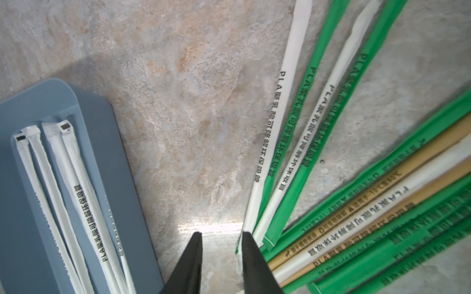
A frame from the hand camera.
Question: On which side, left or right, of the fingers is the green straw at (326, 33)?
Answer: Right

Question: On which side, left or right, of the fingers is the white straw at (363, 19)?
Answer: Right

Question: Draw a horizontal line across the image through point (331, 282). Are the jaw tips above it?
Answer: Yes

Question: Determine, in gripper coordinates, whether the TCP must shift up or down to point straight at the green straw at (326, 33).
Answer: Up

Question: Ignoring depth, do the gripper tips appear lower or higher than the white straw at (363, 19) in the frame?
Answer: Lower

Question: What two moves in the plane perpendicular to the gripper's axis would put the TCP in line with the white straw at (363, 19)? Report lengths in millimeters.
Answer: 102 mm to the right, then 113 mm up

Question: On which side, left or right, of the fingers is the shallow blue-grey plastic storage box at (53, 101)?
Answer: Left

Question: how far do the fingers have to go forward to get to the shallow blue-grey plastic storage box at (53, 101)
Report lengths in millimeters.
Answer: ~109 mm

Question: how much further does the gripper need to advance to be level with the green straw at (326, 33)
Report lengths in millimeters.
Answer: ~91 mm

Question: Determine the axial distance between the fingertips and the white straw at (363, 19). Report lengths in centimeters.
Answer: ~9.1 cm

